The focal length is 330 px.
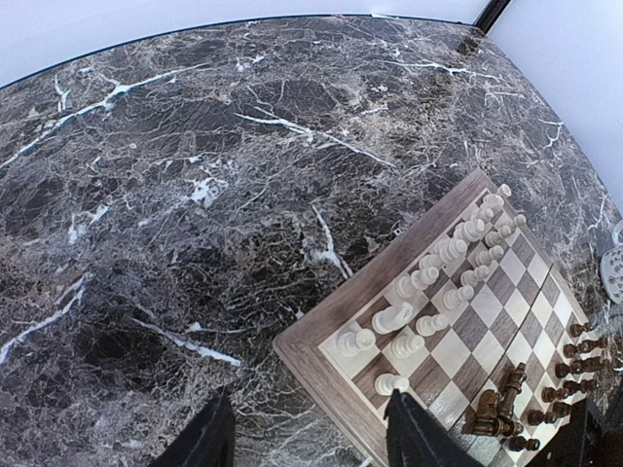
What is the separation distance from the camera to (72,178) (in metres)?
0.246

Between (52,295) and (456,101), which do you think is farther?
(456,101)

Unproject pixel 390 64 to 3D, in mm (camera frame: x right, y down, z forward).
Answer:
(122, -238, 416)

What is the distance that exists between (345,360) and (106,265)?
191mm

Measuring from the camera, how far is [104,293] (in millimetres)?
218

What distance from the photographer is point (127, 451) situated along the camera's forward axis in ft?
0.580

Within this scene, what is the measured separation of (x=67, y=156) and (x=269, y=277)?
0.724ft

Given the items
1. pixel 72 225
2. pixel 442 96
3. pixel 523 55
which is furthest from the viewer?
pixel 523 55

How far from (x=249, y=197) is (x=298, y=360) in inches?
5.49

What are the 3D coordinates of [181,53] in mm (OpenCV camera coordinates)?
(-142, -211, 333)

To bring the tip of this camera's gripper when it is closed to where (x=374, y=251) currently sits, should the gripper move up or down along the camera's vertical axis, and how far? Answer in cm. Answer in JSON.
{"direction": "up", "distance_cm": 4.0}

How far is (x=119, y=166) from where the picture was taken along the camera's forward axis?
0.261 meters

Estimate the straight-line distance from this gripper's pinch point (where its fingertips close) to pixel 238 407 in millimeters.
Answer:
144

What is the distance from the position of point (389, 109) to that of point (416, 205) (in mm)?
131

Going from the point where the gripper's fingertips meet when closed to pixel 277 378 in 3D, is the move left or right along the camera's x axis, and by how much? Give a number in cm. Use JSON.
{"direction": "left", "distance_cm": 2.1}

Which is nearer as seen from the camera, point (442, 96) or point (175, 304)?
point (175, 304)

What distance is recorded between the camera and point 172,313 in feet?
0.742

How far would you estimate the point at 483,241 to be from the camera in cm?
29.1

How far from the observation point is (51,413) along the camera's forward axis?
17.1 cm

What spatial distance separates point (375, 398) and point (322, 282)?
0.099 meters

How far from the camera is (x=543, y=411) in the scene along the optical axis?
0.760 ft

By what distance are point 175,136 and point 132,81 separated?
0.100 metres

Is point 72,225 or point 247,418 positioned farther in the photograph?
point 72,225

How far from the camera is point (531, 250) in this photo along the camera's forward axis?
0.305 meters

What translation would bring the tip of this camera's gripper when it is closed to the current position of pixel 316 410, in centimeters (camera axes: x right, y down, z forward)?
(0.7, 7.4, 12.9)

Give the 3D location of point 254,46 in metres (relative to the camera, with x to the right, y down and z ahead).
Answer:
(-0.060, -0.233, 0.365)

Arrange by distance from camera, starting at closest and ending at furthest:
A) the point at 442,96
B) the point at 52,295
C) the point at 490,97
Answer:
the point at 52,295 → the point at 442,96 → the point at 490,97
